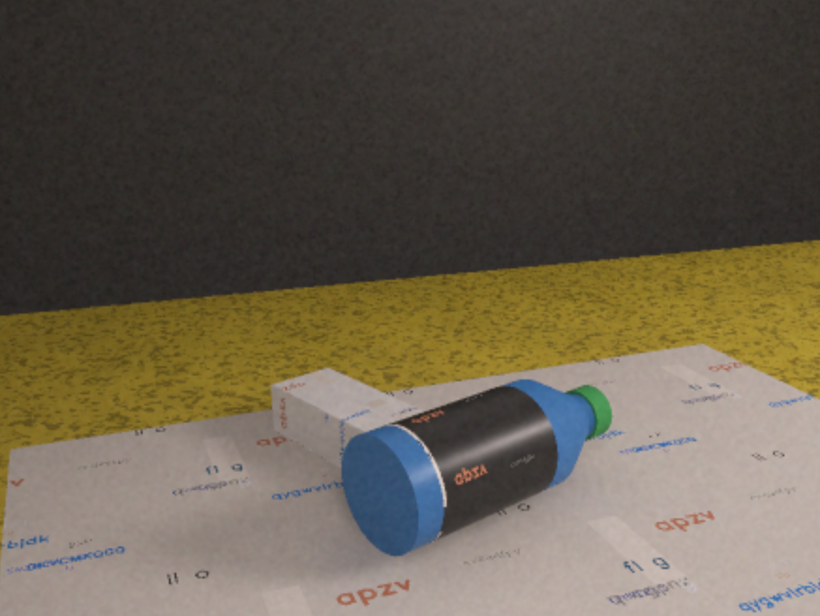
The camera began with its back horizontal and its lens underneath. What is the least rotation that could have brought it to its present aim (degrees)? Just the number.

73

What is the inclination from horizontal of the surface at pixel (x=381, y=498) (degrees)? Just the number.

90

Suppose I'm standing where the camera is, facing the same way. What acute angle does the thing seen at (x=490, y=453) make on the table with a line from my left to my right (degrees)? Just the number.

39

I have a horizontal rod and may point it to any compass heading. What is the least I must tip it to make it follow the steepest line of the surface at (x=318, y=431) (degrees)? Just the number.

90

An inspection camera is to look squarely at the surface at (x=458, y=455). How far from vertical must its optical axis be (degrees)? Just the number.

48

